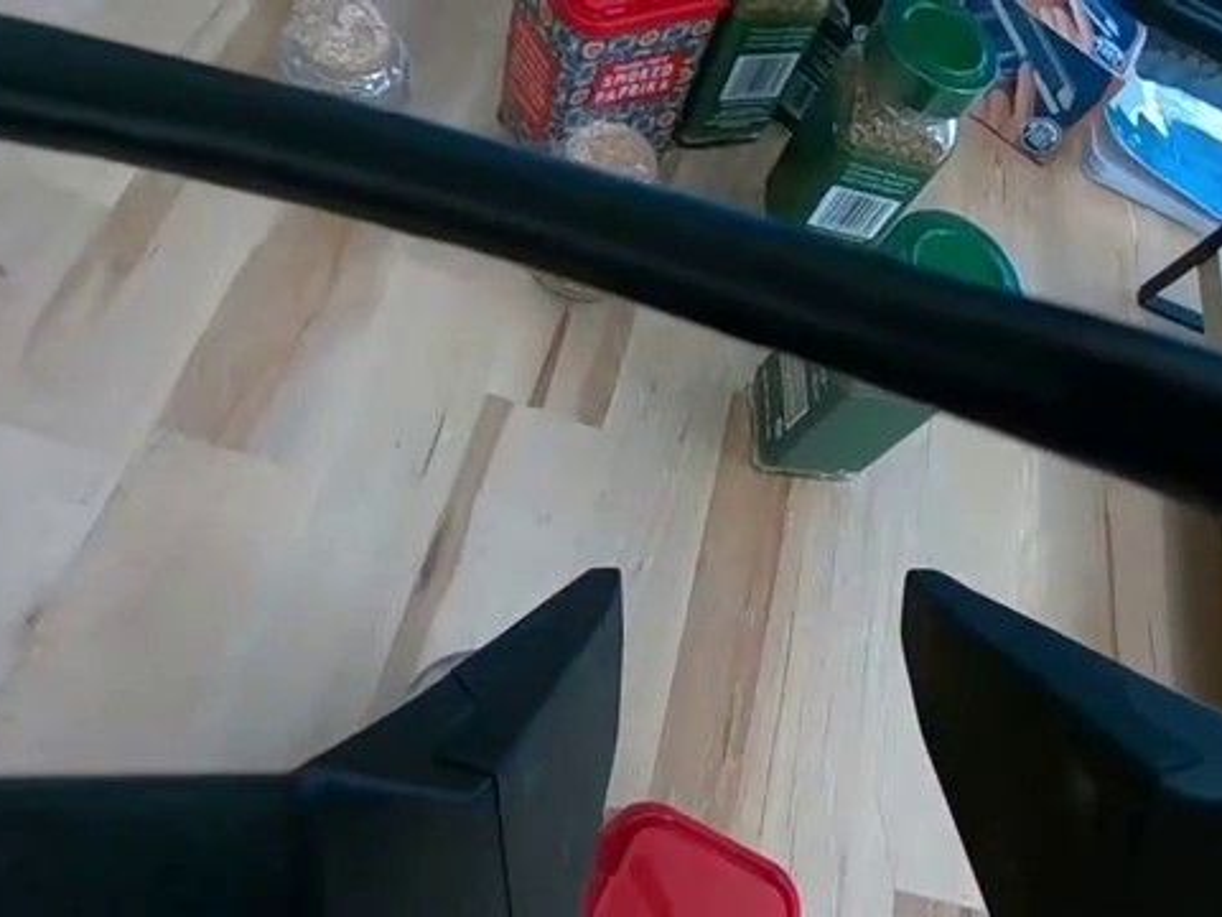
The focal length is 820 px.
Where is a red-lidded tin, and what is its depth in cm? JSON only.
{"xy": [604, 54], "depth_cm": 27.8}
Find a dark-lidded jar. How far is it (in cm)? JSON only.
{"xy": [874, 138], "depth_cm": 27.8}
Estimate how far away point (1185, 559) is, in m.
0.360
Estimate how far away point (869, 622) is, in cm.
30.1
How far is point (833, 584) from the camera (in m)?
0.302
